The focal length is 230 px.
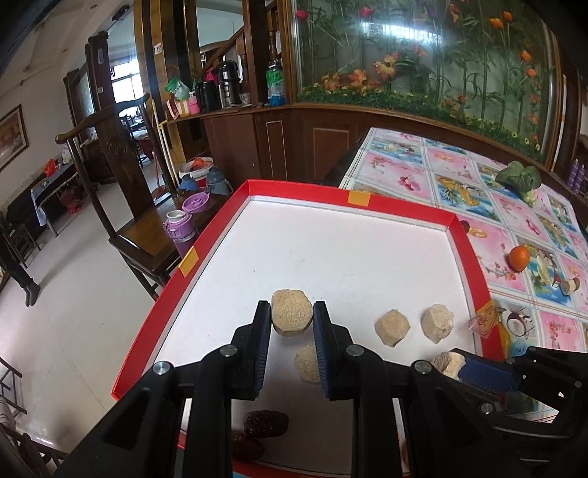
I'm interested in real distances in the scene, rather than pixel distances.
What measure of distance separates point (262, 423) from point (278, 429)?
12 mm

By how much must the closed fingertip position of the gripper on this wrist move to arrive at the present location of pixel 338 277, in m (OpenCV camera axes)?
(0.040, -0.010, 0.061)

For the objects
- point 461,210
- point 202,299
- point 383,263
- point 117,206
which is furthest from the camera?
point 117,206

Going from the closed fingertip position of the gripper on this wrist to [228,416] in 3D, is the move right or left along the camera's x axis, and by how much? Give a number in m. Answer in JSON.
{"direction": "left", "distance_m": 0.019}

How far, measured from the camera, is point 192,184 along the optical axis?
1.44 metres

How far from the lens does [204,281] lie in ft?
0.62

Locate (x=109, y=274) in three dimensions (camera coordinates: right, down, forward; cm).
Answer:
(-133.8, 18.6, 125.9)

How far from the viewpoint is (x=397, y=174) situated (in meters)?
0.36

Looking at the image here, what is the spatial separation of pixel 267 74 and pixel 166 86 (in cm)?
85.3

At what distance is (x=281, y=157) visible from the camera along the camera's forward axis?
144.1 centimetres

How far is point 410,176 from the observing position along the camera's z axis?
36.0cm

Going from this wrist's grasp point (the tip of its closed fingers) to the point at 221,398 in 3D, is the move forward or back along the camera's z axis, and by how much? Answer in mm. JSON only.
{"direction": "back", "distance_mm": 76}

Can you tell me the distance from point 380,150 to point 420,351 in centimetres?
43.6

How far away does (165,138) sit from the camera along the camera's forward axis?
5.148 ft

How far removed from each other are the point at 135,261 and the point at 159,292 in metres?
0.49

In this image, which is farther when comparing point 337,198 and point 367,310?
point 337,198

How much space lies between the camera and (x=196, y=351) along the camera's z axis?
14.3cm

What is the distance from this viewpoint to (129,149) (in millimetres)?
699

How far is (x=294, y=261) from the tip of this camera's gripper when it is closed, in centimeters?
7.9

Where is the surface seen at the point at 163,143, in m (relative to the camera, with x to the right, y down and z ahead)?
(-1.104, -0.904, 1.571)

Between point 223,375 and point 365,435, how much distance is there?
49 millimetres

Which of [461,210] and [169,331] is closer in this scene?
[169,331]

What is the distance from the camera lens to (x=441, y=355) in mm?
109

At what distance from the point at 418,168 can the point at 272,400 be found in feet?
1.50

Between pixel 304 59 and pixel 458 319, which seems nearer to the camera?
pixel 458 319

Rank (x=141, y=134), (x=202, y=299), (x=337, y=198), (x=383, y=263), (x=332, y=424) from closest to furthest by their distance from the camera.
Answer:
1. (x=332, y=424)
2. (x=202, y=299)
3. (x=383, y=263)
4. (x=337, y=198)
5. (x=141, y=134)

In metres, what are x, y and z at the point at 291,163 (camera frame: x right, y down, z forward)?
(-0.004, -0.588, 1.484)
